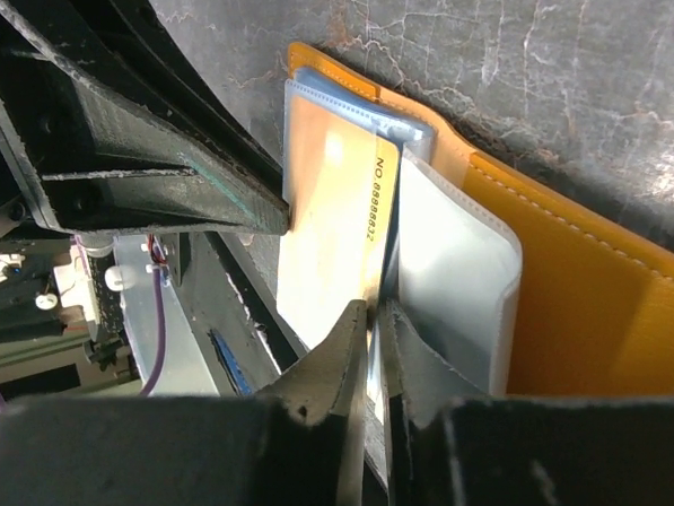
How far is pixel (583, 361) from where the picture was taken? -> Roughly 9.3 centimeters
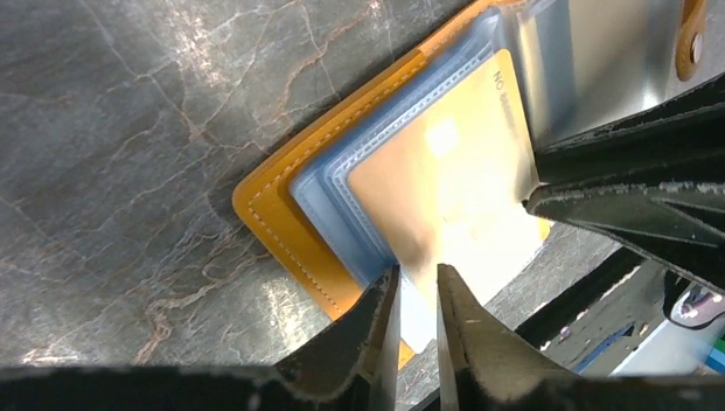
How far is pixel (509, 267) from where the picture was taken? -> Roughly 17.9 centimeters
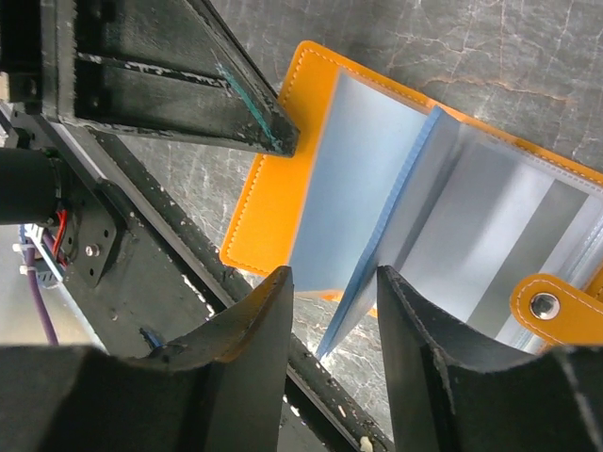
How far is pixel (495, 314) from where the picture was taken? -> Roughly 16.0 centimeters
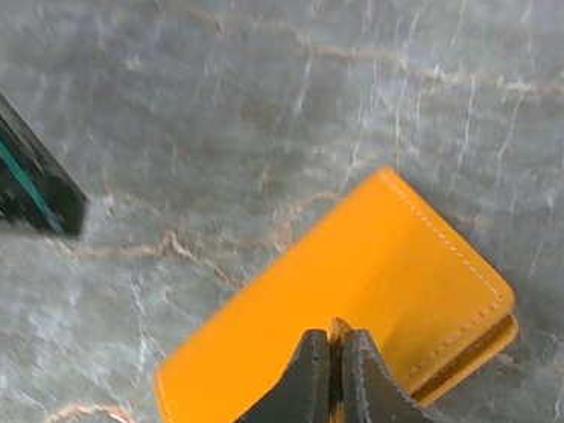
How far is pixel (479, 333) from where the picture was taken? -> Roughly 15.9 centimeters
